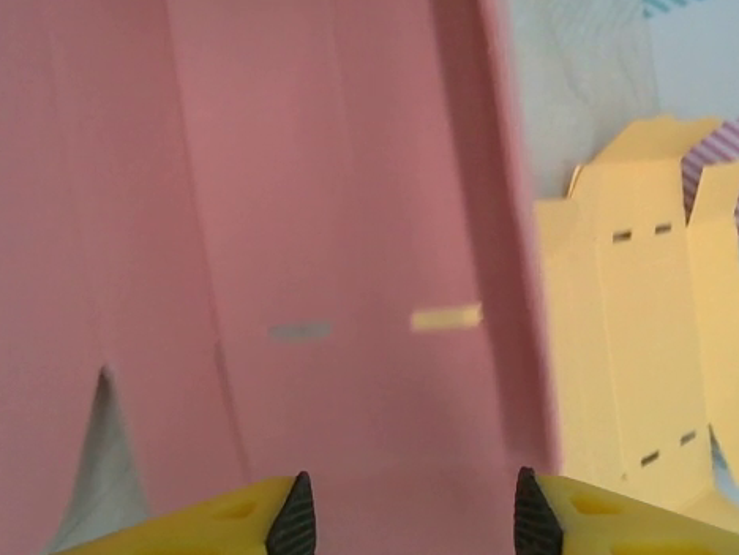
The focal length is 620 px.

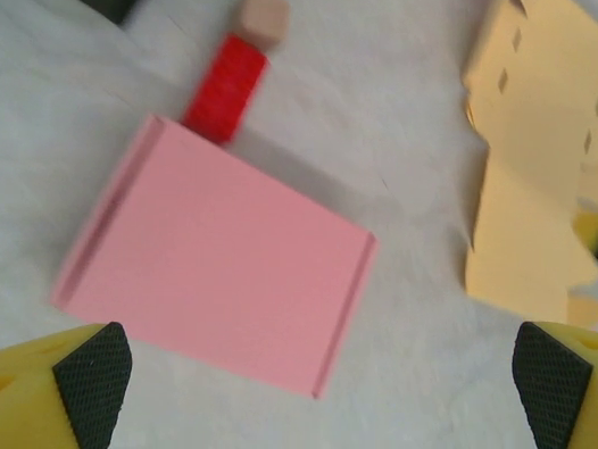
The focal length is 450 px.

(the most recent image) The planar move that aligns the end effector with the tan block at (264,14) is 3.3 cm to the left and 4.2 cm up.
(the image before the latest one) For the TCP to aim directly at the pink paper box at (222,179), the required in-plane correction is 5.8 cm to the left and 1.5 cm up.
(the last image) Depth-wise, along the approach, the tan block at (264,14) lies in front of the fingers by 23.0 cm.
